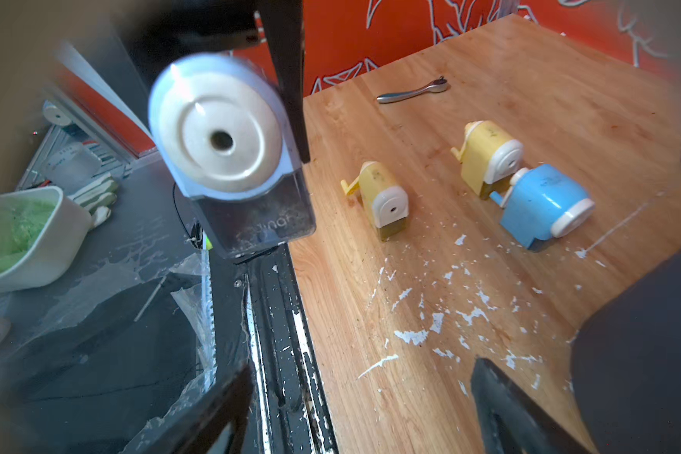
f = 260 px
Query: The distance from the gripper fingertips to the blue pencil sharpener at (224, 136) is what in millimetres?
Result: I'd put it at 102 mm.
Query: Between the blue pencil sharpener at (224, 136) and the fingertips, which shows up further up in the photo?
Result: The blue pencil sharpener at (224, 136) is further up in the photo.
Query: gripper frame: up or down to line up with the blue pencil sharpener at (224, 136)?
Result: You'd move up.
